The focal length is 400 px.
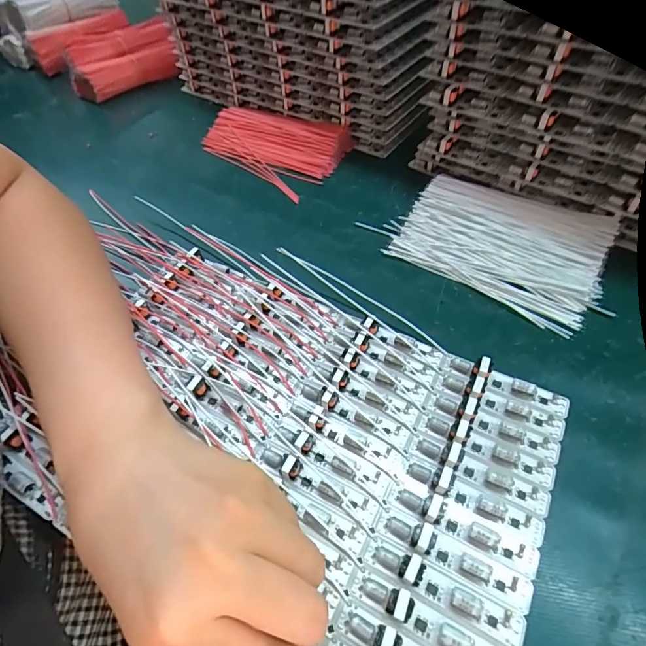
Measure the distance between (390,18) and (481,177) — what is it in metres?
0.157

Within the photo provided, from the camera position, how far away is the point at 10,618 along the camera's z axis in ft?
0.684

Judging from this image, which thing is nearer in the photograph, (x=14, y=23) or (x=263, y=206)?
(x=263, y=206)

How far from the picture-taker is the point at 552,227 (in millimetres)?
319

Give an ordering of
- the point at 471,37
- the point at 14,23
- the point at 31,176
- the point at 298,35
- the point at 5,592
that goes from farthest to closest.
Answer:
the point at 14,23 > the point at 298,35 > the point at 471,37 > the point at 31,176 > the point at 5,592

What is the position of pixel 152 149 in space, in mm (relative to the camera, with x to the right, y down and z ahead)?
(-186, -189, 439)

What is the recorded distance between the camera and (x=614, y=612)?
18.1 centimetres

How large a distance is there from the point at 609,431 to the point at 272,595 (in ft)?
0.672

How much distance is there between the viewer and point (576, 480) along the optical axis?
216 millimetres

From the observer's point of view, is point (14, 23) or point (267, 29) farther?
point (14, 23)

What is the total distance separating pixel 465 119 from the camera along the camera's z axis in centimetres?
34.3

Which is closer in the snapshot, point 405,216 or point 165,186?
point 405,216

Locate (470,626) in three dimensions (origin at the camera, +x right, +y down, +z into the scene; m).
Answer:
(0.066, 0.136, 0.180)

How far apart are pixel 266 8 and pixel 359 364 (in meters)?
0.349

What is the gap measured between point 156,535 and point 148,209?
29.1 centimetres

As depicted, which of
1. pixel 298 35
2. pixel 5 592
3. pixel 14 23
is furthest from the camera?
pixel 14 23

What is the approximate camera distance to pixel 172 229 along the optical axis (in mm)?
349

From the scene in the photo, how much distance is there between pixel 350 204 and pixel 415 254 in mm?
81

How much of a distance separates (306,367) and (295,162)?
23.4 cm

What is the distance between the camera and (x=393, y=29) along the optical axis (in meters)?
0.353

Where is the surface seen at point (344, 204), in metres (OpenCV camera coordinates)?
(0.019, -0.106, 0.360)

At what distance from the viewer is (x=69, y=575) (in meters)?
0.242

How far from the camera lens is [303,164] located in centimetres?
39.9
